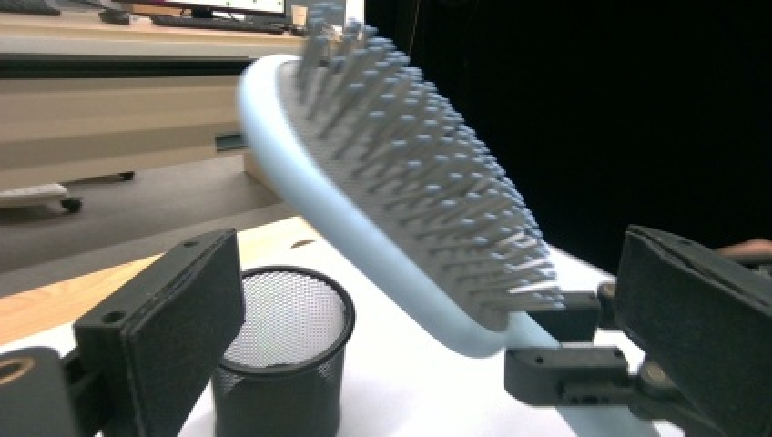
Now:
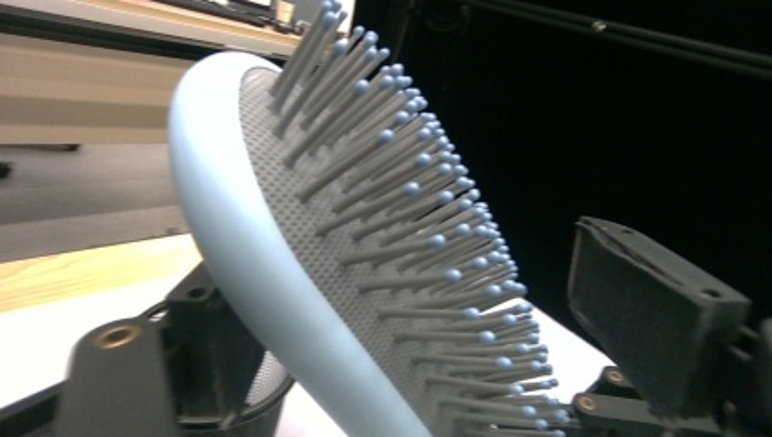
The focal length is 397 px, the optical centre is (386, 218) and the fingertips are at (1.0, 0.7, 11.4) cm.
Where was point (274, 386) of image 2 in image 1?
[334, 337]
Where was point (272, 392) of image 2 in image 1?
[334, 342]
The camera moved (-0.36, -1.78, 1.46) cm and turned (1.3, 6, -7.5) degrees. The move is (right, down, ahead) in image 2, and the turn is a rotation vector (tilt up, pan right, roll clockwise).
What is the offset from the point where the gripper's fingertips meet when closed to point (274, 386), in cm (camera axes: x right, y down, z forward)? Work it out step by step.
Same point in image 1: (334, 337)
Lens distortion: small
Without the rotation = (334, 337) rotated by (-1.3, -6, 7.5) degrees = (274, 339)
Disparity in y = 339 − 386 = -47 px
Pixels from centre = 339 − 218 = 121 px
Depth = (focal length × move down − pixels from centre × move ahead) / disparity = (397 × (-1.78) − 121 × 1.46) / (-47) = (-706.66 − 176.66) / (-47) = -883.32 / (-47) = 18.8 cm
Right of the camera = (x − centre x) × depth / focal length = (274 − 386) × 18.8 / 397 = -5.3 cm
Down from the camera = (y − centre y) × depth / focal length = (386 − 218) × 18.8 / 397 = 8.0 cm
From the fingertips = (right, down, depth) − fingertips = (-5.3, 8.0, 18.8) − (1.0, 0.7, 11.4) = (-6.3, 7.3, 7.4) cm
Between the fingers? no
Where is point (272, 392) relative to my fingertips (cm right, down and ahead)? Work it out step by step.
Same point in image 1: (334, 342)
Lens distortion: small
Without the rotation = (334, 342) rotated by (-1.3, -6, 7.5) degrees = (274, 344)
Disparity in y = 344 − 392 = -48 px
Pixels from centre = 344 − 218 = 126 px
Depth = (focal length × move down − pixels from centre × move ahead) / disparity = (397 × (-1.78) − 126 × 1.46) / (-48) = (-706.66 − 183.96) / (-48) = -890.62 / (-48) = 18.6 cm
Right of the camera = (x − centre x) × depth / focal length = (272 − 386) × 18.6 / 397 = -5.3 cm
Down from the camera = (y − centre y) × depth / focal length = (392 − 218) × 18.6 / 397 = 8.2 cm
From the fingertips = (right, down, depth) − fingertips = (-5.3, 8.2, 18.6) − (1.0, 0.7, 11.4) = (-6.3, 7.5, 7.2) cm
Between the fingers? no
